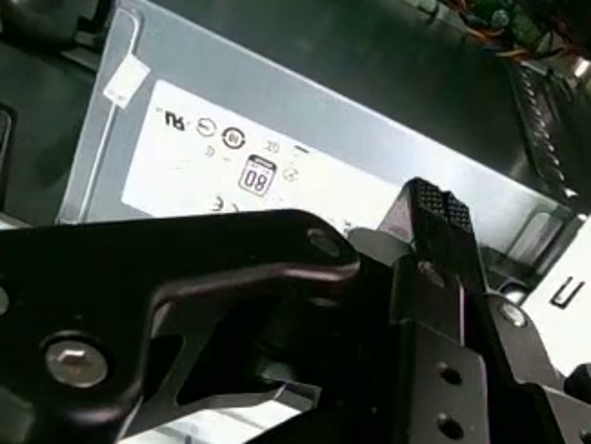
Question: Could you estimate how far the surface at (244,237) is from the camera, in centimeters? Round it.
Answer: 11 centimeters

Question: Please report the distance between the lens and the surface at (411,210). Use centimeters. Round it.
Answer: 15 centimeters

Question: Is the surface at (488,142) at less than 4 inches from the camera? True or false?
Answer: false

